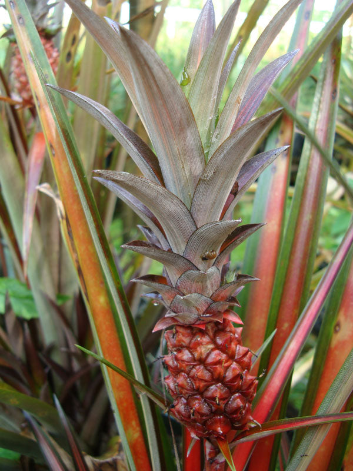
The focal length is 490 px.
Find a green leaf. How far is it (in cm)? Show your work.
Pixel: (130, 379)
Edge pixels: (75, 345), (167, 405)
Apparent span = sqrt((167 - 75)^2 + (405 - 345)^2) = 110 px
Actual span: about 9.4 cm
Depth = focal length * actual span / apparent span = 490 * 9.4 / 110 = 41.9 cm
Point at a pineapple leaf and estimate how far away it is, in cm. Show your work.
Pixel: (164, 116)
Edge pixels: (113, 22), (190, 202)
Apparent span = sqrt((190 - 113)^2 + (202 - 22)^2) = 196 px
Actual span: about 15.4 cm
Depth = focal length * actual span / apparent span = 490 * 15.4 / 196 = 38.5 cm
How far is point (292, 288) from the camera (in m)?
0.540
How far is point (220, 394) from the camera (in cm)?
40.1
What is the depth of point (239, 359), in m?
0.412
